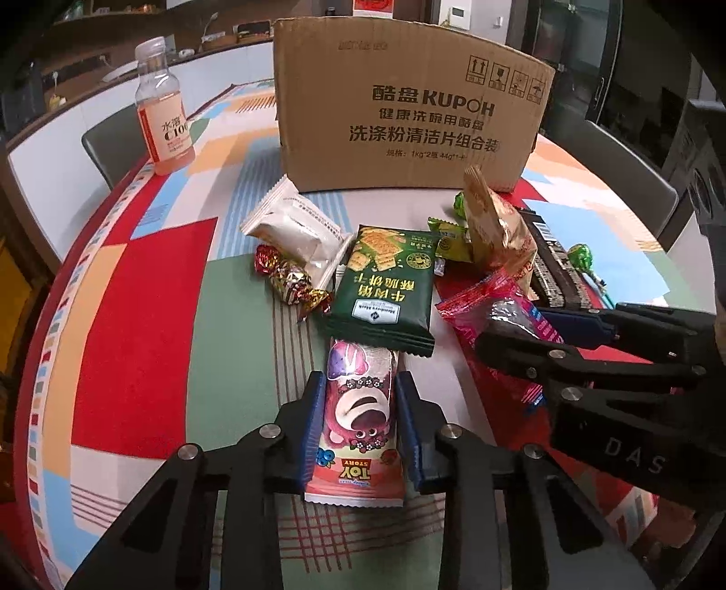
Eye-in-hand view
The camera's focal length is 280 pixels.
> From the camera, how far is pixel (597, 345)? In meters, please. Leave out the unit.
0.103
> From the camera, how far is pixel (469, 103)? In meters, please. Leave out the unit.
0.162
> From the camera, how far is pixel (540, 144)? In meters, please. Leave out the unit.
0.425
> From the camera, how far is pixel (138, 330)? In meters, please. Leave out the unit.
0.137
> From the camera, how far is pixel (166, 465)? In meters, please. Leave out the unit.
0.056
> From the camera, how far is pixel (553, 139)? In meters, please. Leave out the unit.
1.181
